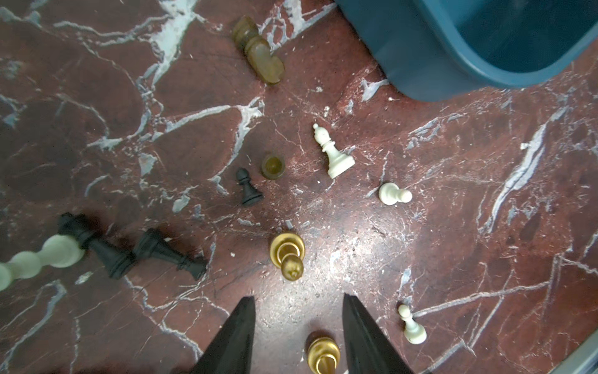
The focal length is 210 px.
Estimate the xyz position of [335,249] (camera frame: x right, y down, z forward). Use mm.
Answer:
(29, 46, 160)

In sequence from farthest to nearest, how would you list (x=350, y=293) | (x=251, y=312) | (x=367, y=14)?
(x=350, y=293), (x=367, y=14), (x=251, y=312)

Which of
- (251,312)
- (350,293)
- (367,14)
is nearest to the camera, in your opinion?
(251,312)

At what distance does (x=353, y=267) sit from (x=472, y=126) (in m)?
0.147

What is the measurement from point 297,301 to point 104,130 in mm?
168

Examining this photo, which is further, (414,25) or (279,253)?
(279,253)

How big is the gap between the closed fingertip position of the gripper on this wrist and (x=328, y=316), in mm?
84

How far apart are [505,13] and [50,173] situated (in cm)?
33.8

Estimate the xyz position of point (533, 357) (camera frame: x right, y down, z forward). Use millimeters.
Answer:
(223, 153, 198)

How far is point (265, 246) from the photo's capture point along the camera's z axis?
15.1cm

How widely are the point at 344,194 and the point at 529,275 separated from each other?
7.62 inches

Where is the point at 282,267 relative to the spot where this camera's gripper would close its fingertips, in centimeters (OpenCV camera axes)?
(-0.9, -0.4, 3.1)

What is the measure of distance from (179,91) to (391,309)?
0.219 meters

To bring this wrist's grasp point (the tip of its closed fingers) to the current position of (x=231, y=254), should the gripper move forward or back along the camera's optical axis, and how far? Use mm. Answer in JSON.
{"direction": "forward", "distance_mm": 52}

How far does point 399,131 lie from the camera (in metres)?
0.163

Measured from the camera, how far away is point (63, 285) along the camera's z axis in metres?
0.132

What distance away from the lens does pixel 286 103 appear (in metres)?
0.148

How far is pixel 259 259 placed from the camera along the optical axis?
0.496ft

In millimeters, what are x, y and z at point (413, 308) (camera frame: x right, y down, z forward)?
(96, 96, 174)

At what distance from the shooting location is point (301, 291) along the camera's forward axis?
158 millimetres

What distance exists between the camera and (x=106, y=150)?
132 millimetres

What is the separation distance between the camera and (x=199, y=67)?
138mm

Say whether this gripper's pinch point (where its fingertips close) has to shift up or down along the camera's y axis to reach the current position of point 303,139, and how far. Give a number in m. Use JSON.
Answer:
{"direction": "up", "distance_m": 0.082}

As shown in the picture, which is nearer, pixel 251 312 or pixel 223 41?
pixel 251 312

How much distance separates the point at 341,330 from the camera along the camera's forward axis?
16.5cm

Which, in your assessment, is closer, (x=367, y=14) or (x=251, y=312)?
(x=251, y=312)

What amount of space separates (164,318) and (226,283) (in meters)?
0.046
